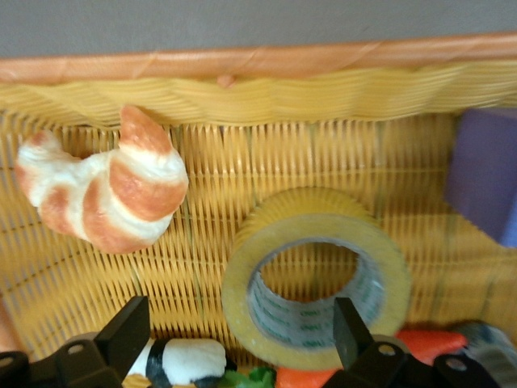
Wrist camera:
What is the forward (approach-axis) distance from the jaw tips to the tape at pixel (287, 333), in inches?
1.8 inches

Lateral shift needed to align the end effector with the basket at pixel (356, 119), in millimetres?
Right: 70 millimetres

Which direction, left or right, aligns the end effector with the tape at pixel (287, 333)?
Right

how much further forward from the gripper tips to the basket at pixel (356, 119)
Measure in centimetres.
4.1 centimetres

